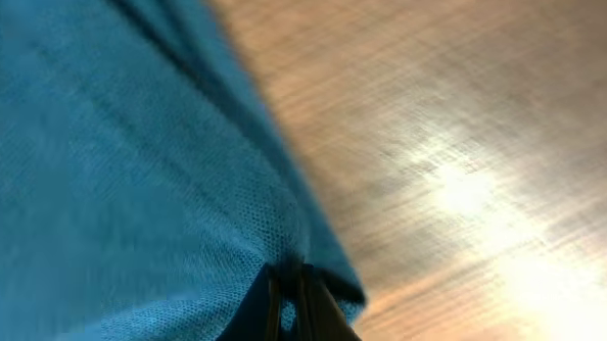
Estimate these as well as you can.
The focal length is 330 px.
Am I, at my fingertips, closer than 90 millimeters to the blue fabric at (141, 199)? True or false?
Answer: True.
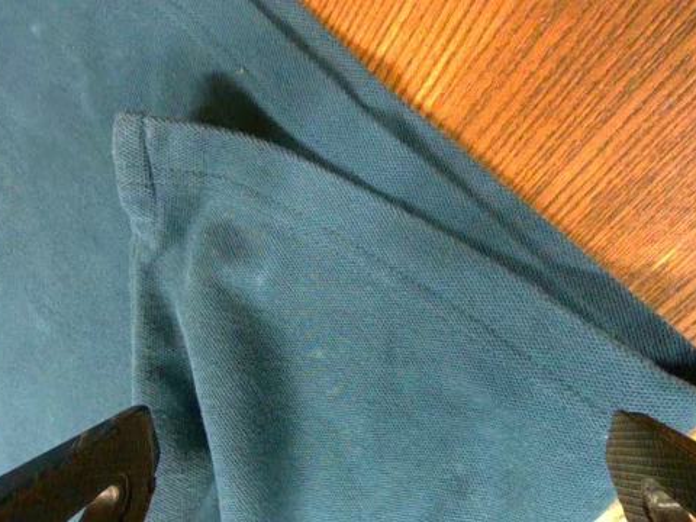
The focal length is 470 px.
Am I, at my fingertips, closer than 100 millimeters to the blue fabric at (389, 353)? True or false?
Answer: True.
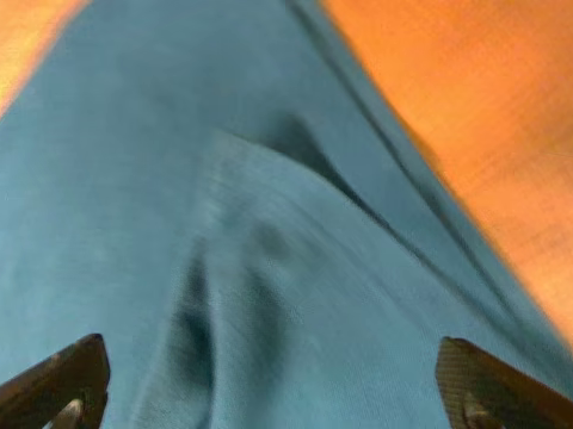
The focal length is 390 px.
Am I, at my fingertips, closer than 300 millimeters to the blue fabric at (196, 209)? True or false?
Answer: True.
